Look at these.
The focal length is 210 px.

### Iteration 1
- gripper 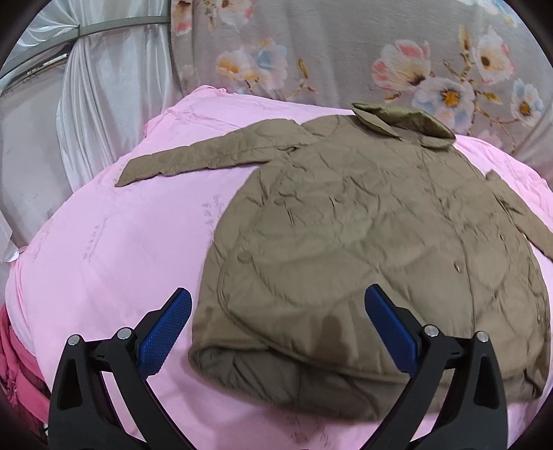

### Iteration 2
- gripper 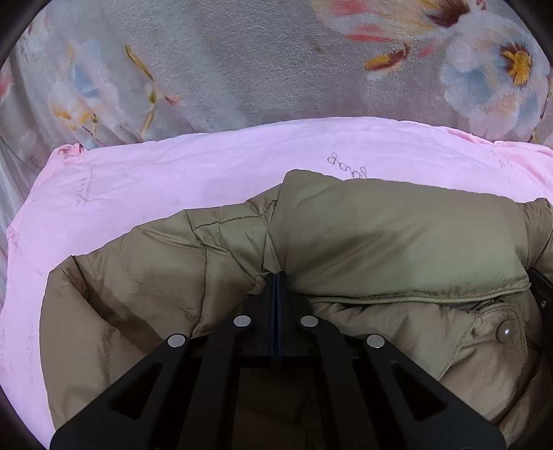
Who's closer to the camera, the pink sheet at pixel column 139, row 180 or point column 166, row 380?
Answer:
Point column 166, row 380.
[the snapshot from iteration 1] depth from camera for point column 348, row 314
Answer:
0.131m.
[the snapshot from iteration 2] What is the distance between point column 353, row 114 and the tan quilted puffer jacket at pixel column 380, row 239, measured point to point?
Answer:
0.186m.
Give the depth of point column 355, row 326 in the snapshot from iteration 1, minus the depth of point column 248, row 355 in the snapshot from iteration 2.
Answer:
0.062m.
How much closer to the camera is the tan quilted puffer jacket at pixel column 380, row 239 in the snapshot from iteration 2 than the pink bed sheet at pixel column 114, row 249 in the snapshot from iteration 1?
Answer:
0.155m.
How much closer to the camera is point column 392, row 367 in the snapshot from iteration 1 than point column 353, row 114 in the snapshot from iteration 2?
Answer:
0.108m.
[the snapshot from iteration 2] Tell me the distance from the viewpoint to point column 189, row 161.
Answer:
0.201m.
